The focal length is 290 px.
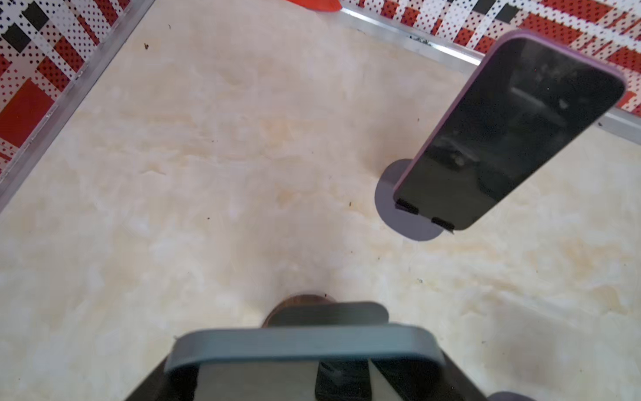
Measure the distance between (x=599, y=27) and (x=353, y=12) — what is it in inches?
11.52

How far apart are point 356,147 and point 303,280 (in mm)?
149

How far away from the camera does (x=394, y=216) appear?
1.036 ft

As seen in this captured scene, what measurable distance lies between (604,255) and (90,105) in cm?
58.2

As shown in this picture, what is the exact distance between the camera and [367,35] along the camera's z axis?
38.4 cm

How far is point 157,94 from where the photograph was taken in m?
0.32

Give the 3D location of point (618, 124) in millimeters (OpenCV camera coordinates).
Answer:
(397, -95, 412)

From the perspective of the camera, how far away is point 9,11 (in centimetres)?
27.4

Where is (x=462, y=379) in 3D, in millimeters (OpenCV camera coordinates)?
(37, 44, 80)

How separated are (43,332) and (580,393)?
49.4 centimetres

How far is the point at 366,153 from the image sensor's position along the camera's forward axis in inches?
13.14

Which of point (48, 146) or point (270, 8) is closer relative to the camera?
point (48, 146)

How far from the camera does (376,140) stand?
340mm

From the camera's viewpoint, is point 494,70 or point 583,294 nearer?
point 494,70

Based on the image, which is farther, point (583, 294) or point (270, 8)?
point (270, 8)

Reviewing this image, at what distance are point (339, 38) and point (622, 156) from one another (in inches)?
14.65

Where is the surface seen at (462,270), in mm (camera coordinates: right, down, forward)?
(145, 67, 310)

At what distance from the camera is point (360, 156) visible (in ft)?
1.09

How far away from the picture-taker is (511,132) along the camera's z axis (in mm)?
193

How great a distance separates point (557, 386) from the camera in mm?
291

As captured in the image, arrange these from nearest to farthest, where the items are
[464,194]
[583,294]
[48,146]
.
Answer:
[464,194]
[48,146]
[583,294]

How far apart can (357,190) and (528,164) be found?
0.503ft

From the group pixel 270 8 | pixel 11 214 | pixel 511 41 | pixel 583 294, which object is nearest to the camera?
pixel 511 41
